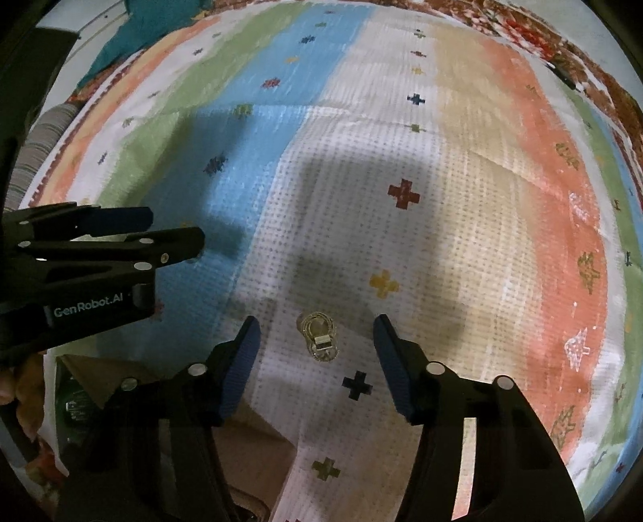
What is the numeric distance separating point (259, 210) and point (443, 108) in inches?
7.09

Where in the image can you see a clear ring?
(320,336)

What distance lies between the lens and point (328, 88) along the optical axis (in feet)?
0.604

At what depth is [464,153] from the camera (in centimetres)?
15.0

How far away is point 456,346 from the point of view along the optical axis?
0.120 metres

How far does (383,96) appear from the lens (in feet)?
0.575

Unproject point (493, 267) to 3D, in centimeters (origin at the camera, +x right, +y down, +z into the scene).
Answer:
(10.9, 0.3, 12.9)

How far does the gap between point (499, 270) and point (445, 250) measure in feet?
0.139

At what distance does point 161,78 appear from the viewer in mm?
238

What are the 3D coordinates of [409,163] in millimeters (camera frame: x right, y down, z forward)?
(59, -66, 149)

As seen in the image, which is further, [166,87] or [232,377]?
[166,87]

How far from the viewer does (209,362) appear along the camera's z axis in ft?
0.255

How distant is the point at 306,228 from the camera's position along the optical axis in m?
0.145

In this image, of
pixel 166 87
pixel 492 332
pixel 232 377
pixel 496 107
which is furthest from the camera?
pixel 166 87

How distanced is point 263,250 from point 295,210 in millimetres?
31

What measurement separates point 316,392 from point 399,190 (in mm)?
129

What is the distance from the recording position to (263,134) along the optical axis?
0.171m

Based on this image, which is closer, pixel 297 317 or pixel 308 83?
pixel 297 317
